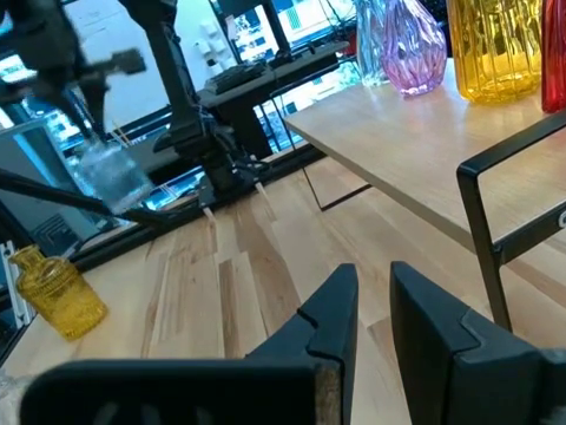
Is the yellow vase @ (52, 285) or is the yellow bottle @ (495, 25) the farther one from the camera?
yellow vase

Taking depth into account, what's the distance between the ribbed purple vase @ (414, 54) and the yellow bottle @ (495, 25) in inches? Leave out the unit.
4.5

